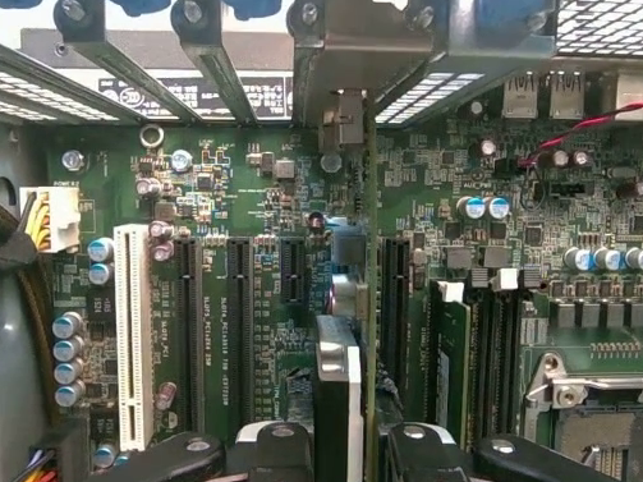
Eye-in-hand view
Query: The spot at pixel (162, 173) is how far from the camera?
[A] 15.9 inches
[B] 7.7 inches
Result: B
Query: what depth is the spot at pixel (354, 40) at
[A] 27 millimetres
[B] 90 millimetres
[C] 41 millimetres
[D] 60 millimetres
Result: B
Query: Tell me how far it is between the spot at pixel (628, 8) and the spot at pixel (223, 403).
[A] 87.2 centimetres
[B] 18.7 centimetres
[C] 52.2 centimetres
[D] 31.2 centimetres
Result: B
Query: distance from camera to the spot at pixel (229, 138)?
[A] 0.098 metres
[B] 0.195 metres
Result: B
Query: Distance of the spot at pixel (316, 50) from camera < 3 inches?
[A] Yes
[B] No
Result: B
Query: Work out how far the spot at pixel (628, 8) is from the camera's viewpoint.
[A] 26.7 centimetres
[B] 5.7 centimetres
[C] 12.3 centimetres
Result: C
